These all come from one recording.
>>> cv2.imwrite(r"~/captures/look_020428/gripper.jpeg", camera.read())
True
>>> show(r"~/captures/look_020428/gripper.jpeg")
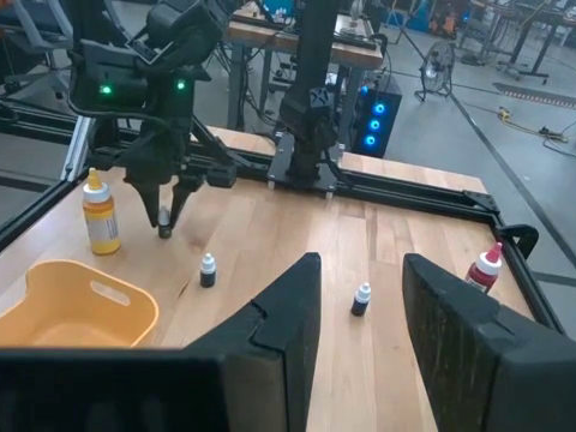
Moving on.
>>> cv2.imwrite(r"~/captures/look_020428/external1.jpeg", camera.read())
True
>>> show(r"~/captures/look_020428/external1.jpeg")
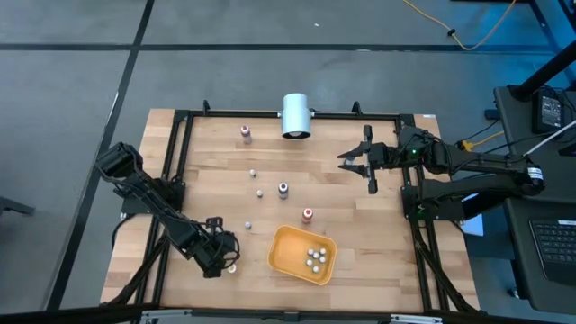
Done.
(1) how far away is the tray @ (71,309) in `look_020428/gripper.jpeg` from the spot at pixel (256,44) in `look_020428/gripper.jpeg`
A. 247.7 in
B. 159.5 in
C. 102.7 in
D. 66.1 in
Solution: D. 66.1 in
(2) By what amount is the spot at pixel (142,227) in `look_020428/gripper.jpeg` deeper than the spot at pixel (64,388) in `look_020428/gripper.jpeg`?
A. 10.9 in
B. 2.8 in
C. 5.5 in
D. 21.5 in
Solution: D. 21.5 in
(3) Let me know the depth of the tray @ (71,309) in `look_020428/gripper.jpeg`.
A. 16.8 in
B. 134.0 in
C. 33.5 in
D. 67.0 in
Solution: A. 16.8 in
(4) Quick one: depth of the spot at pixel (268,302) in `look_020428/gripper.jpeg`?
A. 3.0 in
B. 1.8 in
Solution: A. 3.0 in
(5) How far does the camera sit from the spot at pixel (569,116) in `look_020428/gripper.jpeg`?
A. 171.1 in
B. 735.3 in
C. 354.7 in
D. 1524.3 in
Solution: A. 171.1 in
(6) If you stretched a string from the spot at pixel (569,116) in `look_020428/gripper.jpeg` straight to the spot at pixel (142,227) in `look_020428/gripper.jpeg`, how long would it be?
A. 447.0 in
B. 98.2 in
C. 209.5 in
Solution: C. 209.5 in
